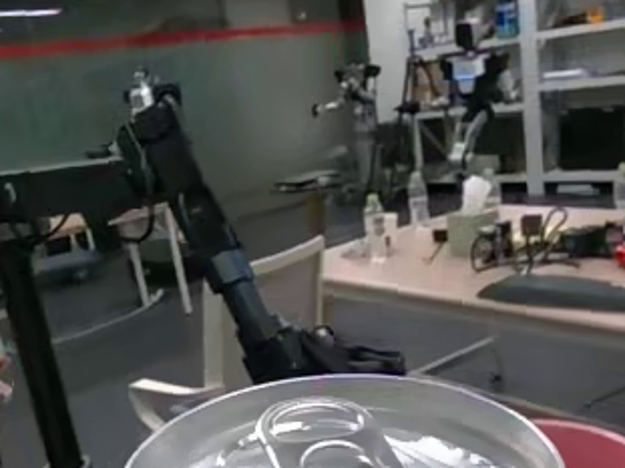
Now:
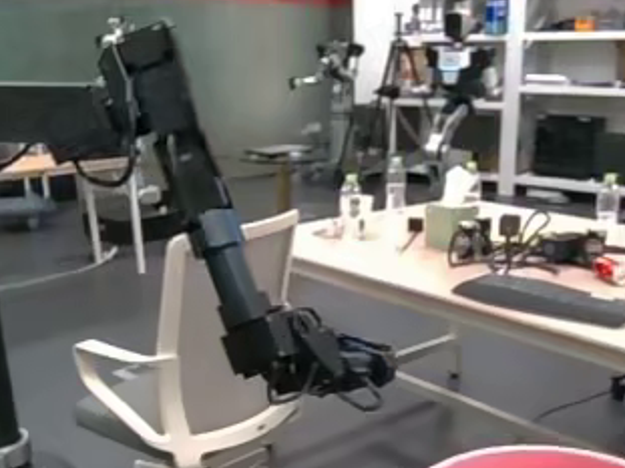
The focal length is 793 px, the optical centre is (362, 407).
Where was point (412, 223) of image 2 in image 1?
[437, 235]
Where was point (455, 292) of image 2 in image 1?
[480, 296]
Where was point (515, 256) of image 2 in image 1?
[537, 254]
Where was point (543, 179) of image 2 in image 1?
[572, 173]
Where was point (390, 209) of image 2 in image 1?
[415, 223]
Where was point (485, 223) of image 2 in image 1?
[505, 227]
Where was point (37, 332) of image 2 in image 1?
[95, 377]
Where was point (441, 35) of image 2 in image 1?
[453, 46]
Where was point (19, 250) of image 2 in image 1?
[71, 302]
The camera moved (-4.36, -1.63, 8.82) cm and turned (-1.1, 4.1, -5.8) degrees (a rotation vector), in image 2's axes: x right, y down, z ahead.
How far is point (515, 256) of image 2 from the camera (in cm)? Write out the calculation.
Same point in image 1: (537, 254)
Lens distortion: small
Without the rotation = (537, 254) rotated by (1.1, -4.1, 5.8) degrees = (494, 256)
Shift in x = 494 - 515 = -21 px
Pixels from centre = 494 - 362 = 132 px
Depth = (focal length * move right - pixels from centre * move ahead) / shift = (793 * (-4.36) - 132 * 8.82) / (-21) = (-3457.48 - 1164.24) / (-21) = -4621.72 / (-21) = 220.1 cm
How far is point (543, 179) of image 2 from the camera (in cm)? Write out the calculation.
Same point in image 1: (572, 173)
Lens distortion: small
Without the rotation = (572, 173) rotated by (1.1, -4.1, 5.8) degrees = (536, 180)
Shift in x = 536 - 543 = -7 px, too small to triangulate
Estimated depth ≈ 721.4 cm
